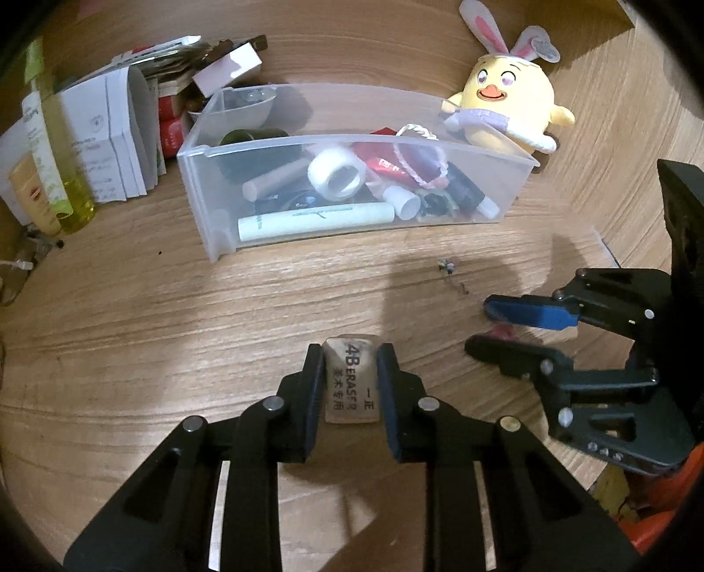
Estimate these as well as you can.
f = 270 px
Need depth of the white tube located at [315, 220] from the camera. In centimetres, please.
~16.9 centimetres

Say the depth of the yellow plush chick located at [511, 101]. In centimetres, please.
~25.3 centimetres

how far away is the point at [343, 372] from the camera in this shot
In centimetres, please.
~11.7 centimetres

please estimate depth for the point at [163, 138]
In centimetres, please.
~20.2 centimetres

